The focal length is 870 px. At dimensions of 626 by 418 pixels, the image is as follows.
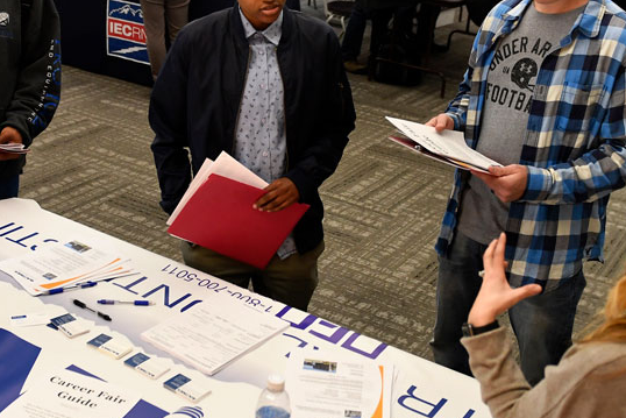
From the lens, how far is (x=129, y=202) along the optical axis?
4305 mm

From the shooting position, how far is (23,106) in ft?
8.22

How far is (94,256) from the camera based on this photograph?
2295mm

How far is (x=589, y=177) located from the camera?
1.99m

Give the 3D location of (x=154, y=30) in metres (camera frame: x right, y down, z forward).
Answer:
(-1.05, -1.18, 5.66)

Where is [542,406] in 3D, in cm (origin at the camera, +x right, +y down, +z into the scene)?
(32, 27, 123)

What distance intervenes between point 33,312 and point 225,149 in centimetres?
64

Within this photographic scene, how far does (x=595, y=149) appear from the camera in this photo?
2043 mm

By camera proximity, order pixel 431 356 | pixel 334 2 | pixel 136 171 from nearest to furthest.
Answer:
pixel 431 356, pixel 136 171, pixel 334 2

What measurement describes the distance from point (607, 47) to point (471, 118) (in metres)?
0.40

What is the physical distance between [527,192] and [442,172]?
3031mm

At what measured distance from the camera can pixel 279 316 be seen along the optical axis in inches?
82.9

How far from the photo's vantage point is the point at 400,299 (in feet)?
11.8

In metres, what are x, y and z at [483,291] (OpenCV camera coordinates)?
(0.28, 0.13, 1.45)

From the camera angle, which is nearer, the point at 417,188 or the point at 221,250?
the point at 221,250

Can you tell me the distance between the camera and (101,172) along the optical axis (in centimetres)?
463

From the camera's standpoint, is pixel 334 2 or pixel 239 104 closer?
pixel 239 104

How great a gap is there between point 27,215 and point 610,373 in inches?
71.3

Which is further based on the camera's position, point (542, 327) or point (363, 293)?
point (363, 293)

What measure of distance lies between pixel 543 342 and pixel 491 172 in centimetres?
50

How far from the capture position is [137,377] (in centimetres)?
183

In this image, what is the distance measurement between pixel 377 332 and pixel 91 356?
1.63 m

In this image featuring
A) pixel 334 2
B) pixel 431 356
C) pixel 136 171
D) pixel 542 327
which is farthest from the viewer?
pixel 334 2
